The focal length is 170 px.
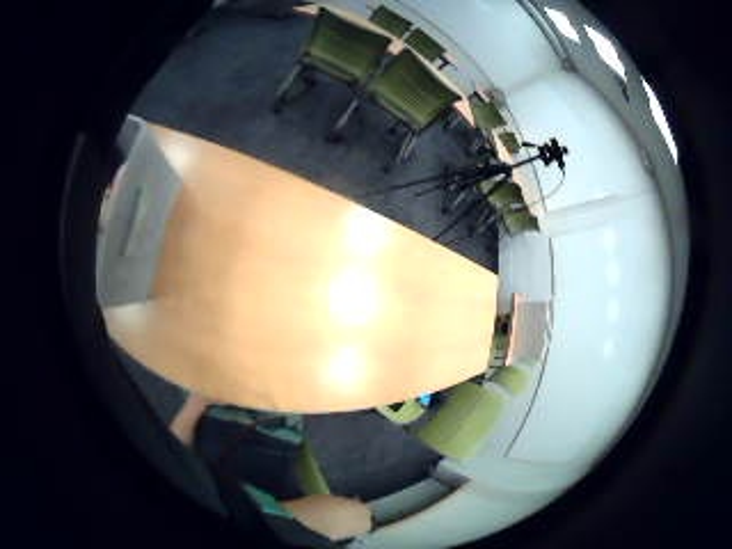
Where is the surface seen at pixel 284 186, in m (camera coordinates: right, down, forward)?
(-0.162, -0.146, 0.285)

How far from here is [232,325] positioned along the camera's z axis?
0.222 metres

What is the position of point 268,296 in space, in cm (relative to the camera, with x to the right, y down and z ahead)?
(-17.3, 5.4, 26.1)

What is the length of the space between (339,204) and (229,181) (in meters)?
0.218

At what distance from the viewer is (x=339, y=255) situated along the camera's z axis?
1.108ft

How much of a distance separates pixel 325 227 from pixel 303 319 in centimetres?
17.7

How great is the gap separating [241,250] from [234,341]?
15.4 centimetres

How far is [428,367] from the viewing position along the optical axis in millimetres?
455

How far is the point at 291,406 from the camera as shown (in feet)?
0.834

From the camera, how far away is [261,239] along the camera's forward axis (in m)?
0.261

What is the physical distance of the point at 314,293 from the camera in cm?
30.4

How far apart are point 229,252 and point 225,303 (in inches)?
3.23

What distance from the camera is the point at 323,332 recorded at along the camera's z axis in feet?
1.003

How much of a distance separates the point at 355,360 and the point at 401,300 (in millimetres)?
174

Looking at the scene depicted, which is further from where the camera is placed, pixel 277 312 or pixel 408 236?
pixel 408 236

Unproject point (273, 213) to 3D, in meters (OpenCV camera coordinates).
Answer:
(-0.174, -0.089, 0.273)

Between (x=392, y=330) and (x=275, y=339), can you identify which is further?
(x=392, y=330)

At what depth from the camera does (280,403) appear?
0.244 metres

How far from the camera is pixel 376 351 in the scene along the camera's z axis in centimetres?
36.4

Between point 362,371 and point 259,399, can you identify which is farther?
point 362,371

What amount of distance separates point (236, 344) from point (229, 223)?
20.3 cm
